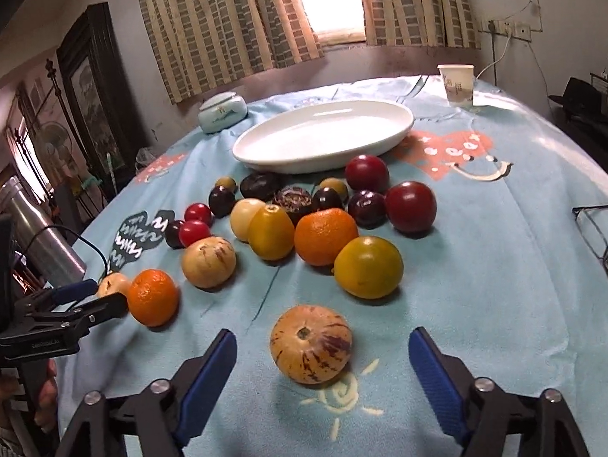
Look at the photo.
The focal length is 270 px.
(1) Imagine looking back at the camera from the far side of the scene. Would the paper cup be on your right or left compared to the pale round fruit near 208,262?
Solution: left
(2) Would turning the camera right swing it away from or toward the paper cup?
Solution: toward
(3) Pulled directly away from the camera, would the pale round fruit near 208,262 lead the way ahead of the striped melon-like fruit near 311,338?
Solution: yes
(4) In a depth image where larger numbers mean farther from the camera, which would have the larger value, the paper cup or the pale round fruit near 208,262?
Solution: the paper cup
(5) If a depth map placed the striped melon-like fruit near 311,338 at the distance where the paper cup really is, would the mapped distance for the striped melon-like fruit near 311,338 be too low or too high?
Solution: too high
